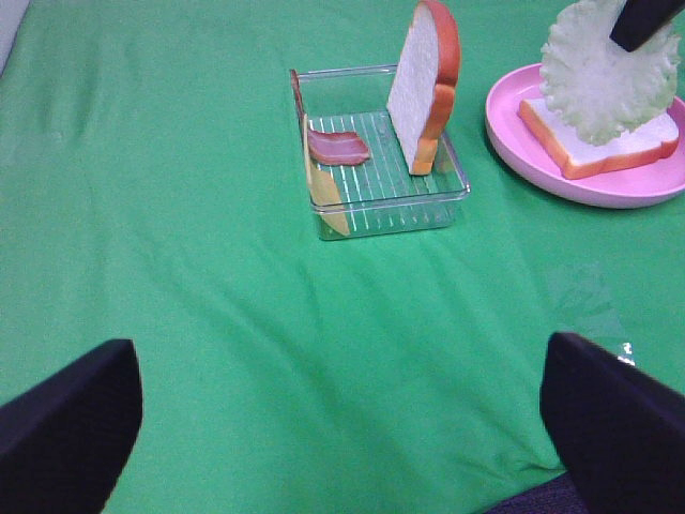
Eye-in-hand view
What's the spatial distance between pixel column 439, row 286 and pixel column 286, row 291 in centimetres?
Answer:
13 cm
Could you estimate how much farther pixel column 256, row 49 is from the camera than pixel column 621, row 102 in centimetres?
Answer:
21 cm
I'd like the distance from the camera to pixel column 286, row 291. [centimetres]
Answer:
43 cm
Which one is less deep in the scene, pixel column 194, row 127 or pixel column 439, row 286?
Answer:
pixel column 439, row 286
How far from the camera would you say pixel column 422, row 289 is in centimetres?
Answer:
43 cm
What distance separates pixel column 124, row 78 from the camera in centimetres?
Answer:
62 cm
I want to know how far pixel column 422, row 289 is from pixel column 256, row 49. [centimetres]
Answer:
39 cm
